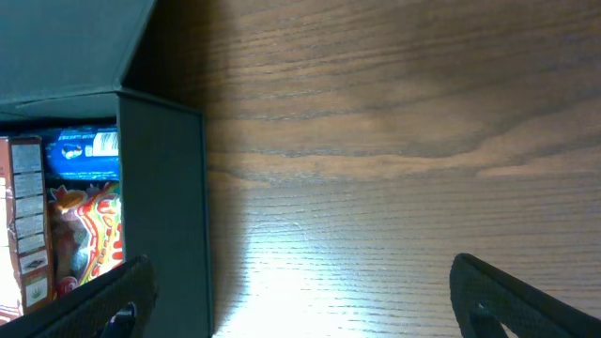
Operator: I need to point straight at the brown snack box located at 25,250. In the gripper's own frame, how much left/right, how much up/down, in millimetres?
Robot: 192 millimetres left / 70 millimetres down
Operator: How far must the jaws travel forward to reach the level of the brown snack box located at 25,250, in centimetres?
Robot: 9.6 centimetres
